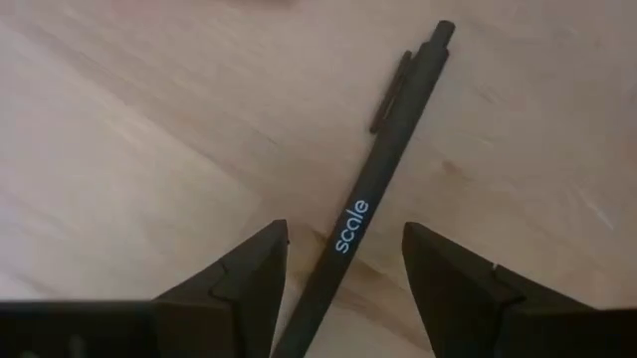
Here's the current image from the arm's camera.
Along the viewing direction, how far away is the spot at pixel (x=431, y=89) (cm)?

10.8 cm.

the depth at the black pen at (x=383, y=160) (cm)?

10.9 cm.

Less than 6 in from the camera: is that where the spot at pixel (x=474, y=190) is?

Yes.

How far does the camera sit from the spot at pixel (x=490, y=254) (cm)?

11.7 cm.

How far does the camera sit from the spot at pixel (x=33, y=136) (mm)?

108 mm.

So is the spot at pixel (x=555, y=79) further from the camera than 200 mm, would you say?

No.

